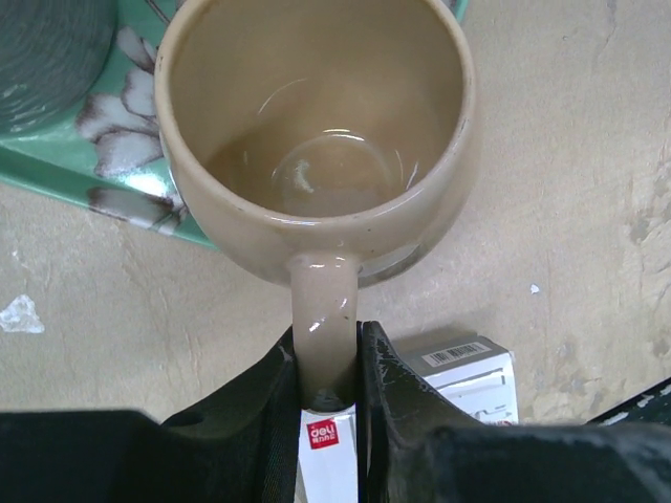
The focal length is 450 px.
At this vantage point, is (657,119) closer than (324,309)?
No

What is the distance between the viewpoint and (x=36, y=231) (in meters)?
0.195

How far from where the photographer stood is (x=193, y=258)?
21.0cm

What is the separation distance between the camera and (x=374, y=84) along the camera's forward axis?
5.95 inches

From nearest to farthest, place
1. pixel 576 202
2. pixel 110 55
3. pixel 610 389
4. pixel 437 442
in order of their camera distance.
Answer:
pixel 437 442 < pixel 110 55 < pixel 576 202 < pixel 610 389

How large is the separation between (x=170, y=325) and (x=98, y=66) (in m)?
0.112

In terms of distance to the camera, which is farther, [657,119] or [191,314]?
[657,119]

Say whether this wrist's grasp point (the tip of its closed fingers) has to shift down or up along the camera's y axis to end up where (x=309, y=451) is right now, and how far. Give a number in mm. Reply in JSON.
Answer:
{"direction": "down", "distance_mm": 60}

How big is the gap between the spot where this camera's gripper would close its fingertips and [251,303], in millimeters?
81

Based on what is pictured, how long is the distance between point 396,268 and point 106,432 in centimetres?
10.1

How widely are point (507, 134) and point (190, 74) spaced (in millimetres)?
172

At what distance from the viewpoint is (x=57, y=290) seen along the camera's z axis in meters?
0.199

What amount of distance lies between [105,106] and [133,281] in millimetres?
75

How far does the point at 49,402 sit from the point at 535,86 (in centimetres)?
28.3

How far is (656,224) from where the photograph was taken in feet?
0.870

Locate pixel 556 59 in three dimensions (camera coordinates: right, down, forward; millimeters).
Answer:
(120, -105, 238)

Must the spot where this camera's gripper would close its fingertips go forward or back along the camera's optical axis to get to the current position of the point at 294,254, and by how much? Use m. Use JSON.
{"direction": "back", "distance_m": 0.030}

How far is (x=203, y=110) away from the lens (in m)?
0.137

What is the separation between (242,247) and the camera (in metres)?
0.120

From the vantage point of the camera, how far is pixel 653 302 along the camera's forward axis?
27.1 cm

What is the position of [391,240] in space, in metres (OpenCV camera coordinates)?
(0.015, -0.003, 0.119)

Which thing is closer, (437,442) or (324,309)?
(437,442)

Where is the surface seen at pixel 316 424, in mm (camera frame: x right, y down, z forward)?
(-8, 75, 194)

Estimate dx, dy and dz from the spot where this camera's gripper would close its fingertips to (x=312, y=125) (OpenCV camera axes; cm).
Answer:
(-0.9, -7.2, 1.6)

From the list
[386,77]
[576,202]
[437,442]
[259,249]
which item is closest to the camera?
[437,442]

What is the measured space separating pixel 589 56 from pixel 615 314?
0.503 feet

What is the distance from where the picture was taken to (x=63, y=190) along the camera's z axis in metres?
0.179
